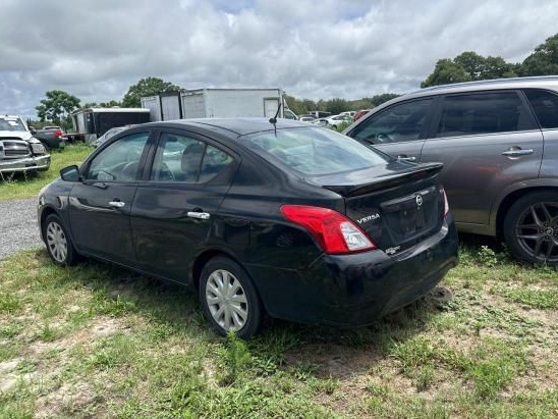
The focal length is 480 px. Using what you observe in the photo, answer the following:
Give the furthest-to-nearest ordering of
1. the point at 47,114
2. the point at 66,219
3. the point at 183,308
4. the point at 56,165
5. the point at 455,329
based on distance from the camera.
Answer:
the point at 47,114 > the point at 56,165 > the point at 66,219 > the point at 183,308 > the point at 455,329

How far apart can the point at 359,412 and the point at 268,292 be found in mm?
912

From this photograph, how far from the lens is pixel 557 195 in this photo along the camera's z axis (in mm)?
4248

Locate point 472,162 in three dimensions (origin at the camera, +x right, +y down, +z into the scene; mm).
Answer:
(1901, -459, 4714)

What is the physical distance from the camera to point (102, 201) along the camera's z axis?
439 cm

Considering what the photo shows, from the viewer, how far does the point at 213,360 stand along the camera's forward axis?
10.6 feet

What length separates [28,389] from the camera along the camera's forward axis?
305 centimetres

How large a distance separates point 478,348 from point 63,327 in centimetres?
311

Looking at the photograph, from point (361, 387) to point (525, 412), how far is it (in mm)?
864

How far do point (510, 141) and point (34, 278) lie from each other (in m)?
4.90

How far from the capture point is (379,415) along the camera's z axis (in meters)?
2.58

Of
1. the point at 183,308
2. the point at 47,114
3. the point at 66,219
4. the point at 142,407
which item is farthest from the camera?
the point at 47,114

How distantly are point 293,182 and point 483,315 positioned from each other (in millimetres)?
1810

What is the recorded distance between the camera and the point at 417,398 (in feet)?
8.80

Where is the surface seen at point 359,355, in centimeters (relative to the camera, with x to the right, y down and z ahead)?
(54, 96, 319)

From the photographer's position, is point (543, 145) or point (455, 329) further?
point (543, 145)

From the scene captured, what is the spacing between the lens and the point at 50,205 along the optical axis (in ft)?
17.0

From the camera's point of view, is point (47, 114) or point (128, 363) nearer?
point (128, 363)

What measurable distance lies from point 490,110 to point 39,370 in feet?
14.9

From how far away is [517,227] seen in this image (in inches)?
177

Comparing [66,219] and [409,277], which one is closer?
[409,277]

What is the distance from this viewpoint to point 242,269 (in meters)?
3.26

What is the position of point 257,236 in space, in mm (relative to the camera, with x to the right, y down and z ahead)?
(-140, 170, 3097)
